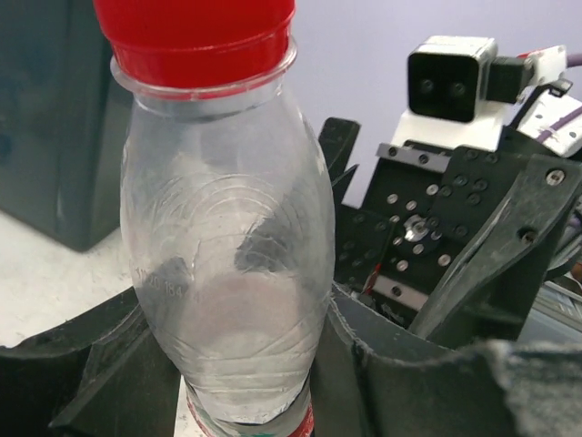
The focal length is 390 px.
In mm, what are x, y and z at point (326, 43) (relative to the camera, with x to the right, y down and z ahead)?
(61, -305, 695)

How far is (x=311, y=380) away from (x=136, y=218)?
0.226ft

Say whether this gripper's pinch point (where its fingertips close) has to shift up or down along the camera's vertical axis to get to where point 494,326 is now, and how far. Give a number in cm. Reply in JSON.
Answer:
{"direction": "down", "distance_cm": 3.1}

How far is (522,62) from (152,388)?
9.00 inches

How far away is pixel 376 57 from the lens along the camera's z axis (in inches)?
27.08

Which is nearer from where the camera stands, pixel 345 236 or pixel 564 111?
pixel 345 236

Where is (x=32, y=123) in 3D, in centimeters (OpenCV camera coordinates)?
(-27.4, -10.1, 39.2)

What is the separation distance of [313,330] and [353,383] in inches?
1.32

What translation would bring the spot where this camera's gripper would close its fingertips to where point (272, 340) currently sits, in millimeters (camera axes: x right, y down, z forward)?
(14, 9, -58)

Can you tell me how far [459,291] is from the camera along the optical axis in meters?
0.161

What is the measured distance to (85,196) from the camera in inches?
17.16

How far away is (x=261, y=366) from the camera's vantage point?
0.094m

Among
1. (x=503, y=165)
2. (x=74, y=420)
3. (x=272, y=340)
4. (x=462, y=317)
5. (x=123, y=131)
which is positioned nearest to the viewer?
(x=74, y=420)

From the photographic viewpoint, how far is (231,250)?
77 millimetres

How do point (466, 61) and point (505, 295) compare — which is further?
point (466, 61)

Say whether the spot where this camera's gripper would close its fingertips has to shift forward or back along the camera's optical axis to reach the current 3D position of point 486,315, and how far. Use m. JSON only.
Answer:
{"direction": "forward", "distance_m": 0.034}

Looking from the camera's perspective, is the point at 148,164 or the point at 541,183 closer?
the point at 148,164

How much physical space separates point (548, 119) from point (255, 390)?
44.5 cm

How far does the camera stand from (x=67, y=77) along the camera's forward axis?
349mm

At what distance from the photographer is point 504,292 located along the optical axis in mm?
192

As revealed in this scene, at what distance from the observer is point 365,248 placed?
0.243 metres

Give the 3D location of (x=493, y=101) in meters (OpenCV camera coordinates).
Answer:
(0.113, -0.065, 0.230)

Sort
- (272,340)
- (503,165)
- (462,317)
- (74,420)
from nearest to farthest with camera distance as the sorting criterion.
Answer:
1. (74,420)
2. (272,340)
3. (462,317)
4. (503,165)

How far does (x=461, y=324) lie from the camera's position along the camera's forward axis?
0.168 meters

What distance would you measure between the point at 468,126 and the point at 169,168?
21.1 cm

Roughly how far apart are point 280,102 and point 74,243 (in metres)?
0.505

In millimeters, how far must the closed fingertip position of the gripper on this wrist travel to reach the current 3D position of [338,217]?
119
